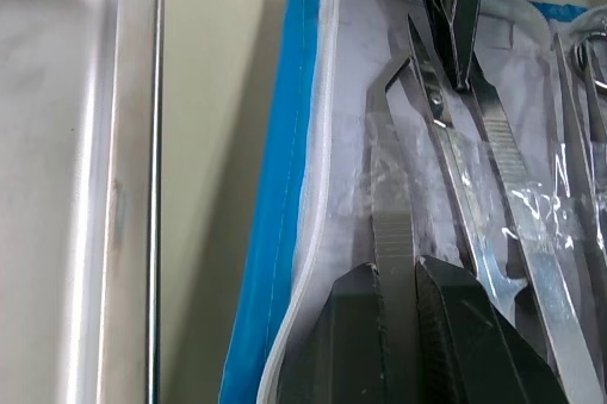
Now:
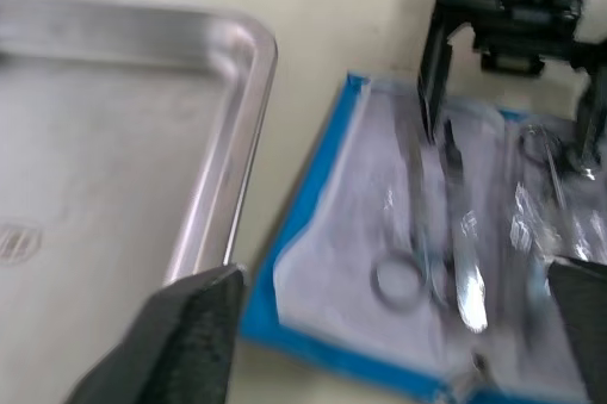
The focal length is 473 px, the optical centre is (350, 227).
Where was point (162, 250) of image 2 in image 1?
[44, 339]
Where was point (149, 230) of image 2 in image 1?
[14, 303]
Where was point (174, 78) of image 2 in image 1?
out of view
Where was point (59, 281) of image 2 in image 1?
out of view
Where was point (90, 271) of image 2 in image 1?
out of view
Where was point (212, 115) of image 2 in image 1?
[79, 67]
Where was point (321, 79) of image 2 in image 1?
out of view
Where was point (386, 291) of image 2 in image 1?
hidden
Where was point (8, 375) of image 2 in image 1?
out of view
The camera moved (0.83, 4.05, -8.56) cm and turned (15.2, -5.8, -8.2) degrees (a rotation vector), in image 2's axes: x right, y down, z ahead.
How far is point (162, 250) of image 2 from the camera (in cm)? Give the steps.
In image 1: (44, 339)
Lens distortion: small
Corrected for the turn = (44, 339) rotated by (-15.2, 5.8, 8.2) degrees = (63, 426)
Disparity in y = 426 - 250 = 176 px
Pixels from centre = 426 - 227 = 199 px
Depth = (focal length * move down - pixels from centre * move ahead) / disparity = (473 * 4.05 - 199 * (-8.56)) / 176 = (1915.65 - (-1703.44)) / 176 = 3619.09 / 176 = 20.6 cm
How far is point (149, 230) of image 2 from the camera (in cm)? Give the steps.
In image 1: (14, 303)
Lens distortion: small
Corrected for the turn = (14, 303) rotated by (-15.2, 5.8, 8.2) degrees = (47, 383)
Disparity in y = 383 - 230 = 153 px
Pixels from centre = 383 - 227 = 156 px
Depth = (focal length * move down - pixels from centre * move ahead) / disparity = (473 * 4.05 - 156 * (-8.56)) / 153 = (1915.65 - (-1335.36)) / 153 = 3251.01 / 153 = 21.2 cm
